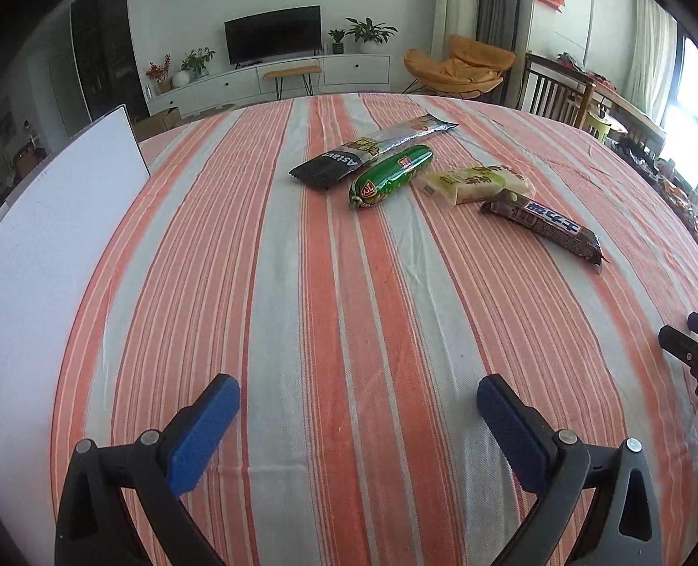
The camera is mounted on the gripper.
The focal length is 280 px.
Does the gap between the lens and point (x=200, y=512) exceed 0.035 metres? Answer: Yep.
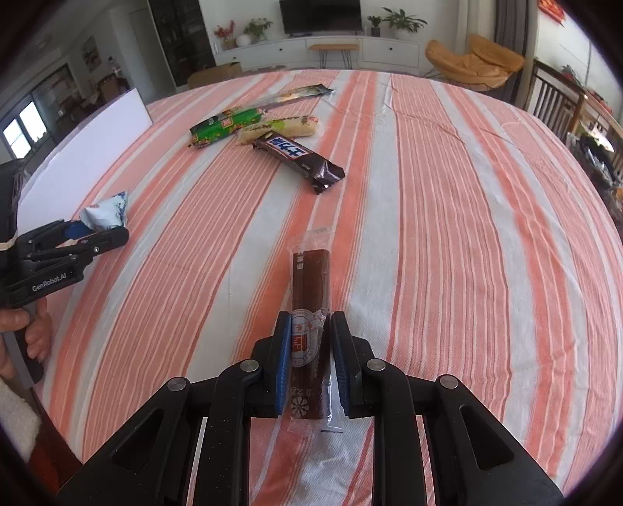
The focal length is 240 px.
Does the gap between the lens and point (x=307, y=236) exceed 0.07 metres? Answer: Yep.
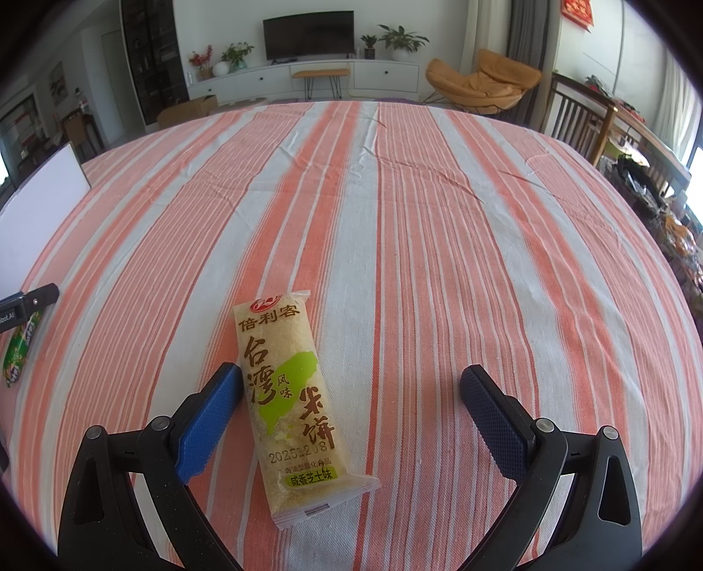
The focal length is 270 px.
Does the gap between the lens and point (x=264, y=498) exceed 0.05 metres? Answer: Yep.
